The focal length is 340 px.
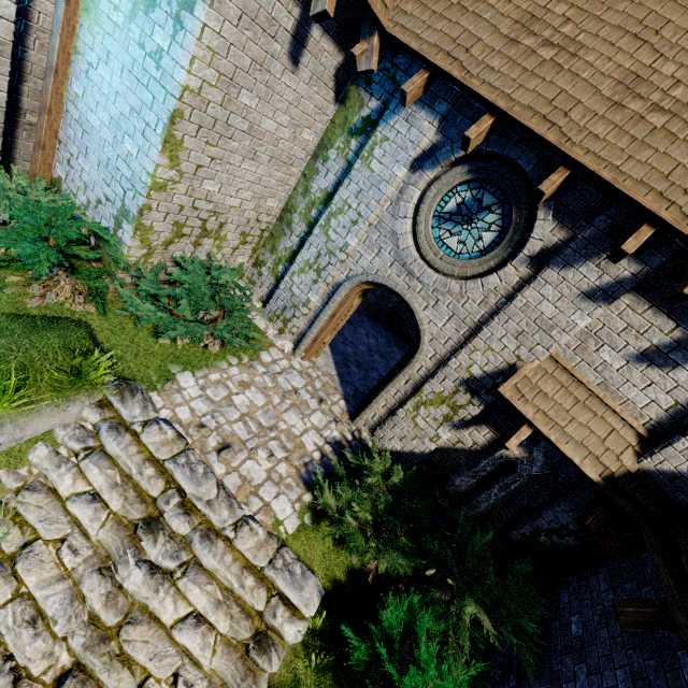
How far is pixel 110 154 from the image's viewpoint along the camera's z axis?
565cm

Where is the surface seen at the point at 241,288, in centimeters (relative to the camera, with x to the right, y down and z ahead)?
(-207, -111, 693)

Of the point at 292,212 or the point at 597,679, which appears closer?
the point at 597,679

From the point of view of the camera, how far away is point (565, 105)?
4.82m

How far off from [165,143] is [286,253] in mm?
3250

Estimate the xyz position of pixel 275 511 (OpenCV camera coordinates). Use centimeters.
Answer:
(-107, 261, 538)

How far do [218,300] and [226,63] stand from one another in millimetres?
3671

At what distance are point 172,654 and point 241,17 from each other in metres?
8.16

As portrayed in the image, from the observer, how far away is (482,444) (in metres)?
6.39

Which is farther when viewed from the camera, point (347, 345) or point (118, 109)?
point (347, 345)

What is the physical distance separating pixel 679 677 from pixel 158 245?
9120mm

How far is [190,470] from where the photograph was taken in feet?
16.9

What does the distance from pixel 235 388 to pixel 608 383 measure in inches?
247

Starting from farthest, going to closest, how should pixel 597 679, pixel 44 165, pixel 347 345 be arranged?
pixel 347 345
pixel 44 165
pixel 597 679

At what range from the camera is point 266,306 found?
8227 millimetres

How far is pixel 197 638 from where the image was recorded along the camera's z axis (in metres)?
4.32

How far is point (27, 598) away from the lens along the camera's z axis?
13.6 ft

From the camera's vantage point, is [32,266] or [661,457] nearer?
[661,457]

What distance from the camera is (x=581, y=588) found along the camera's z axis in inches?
220

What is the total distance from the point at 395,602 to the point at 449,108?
24.6ft

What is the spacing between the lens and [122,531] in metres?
4.64

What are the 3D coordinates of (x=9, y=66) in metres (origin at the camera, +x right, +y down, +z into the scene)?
(-5.07, -4.21, 5.21)

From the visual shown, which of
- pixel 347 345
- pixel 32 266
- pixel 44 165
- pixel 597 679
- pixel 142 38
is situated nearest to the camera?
pixel 597 679
